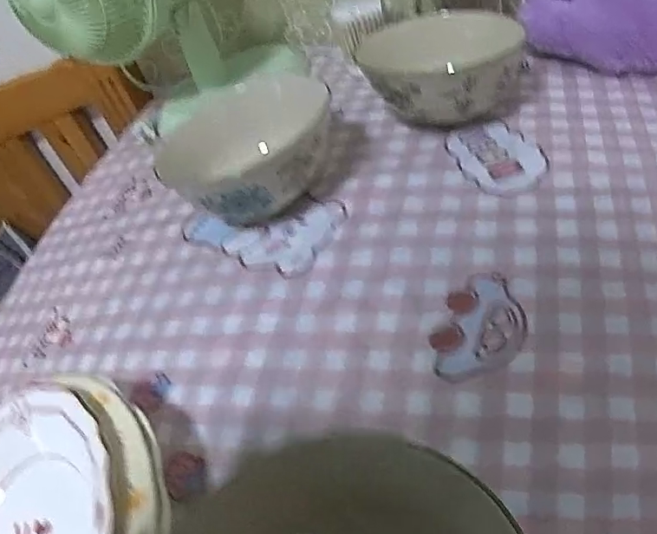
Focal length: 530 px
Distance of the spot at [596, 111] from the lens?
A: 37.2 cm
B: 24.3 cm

A: 37.2 cm

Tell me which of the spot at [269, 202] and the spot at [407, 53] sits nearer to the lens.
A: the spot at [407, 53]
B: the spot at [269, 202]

B: the spot at [269, 202]

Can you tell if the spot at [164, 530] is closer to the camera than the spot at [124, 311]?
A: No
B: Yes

B: Yes

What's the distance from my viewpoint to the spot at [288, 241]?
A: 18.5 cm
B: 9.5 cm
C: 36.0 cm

C: 36.0 cm

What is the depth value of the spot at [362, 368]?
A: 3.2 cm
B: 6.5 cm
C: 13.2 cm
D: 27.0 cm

D: 27.0 cm

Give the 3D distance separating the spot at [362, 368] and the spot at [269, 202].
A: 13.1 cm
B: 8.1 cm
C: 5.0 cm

A: 13.1 cm

